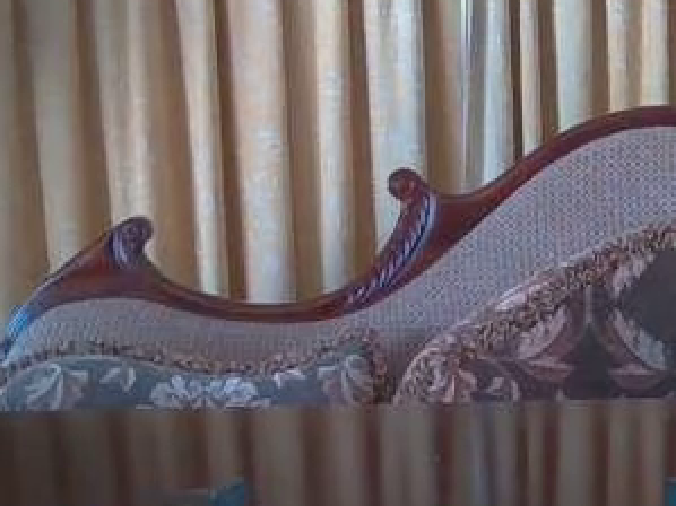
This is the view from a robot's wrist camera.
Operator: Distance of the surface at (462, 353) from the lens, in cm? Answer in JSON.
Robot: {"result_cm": 149}
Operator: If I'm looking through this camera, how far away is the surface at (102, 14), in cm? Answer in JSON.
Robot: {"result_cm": 235}
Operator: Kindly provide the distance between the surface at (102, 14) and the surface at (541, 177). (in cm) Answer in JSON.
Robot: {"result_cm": 126}
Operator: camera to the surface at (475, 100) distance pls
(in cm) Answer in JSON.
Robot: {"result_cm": 224}
